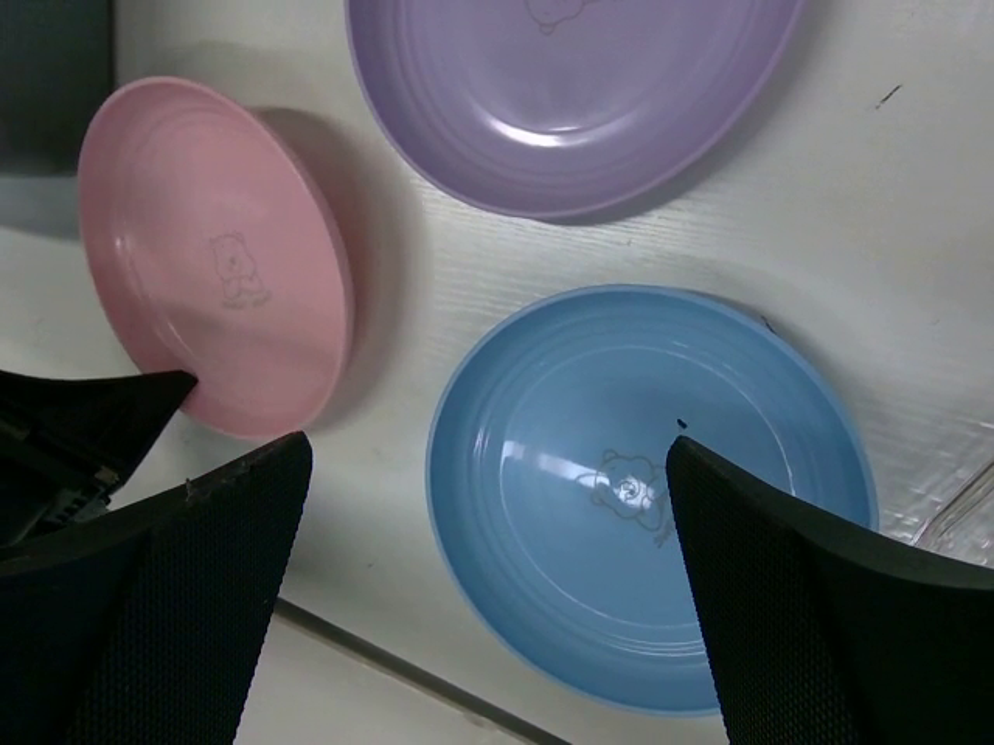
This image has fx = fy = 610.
Determine which of the blue plate near column 561, row 418 and the purple plate near column 533, row 107 is farther from the gripper's fingertips and name it.
The purple plate.
Is the pink plate near column 219, row 264 right or left of the gripper's fingertips from this viewpoint?
Left.
Relative to the photo, should the pink plate near column 219, row 264 be pushed down or up so it arrives at the purple plate near column 533, row 107?
Up.
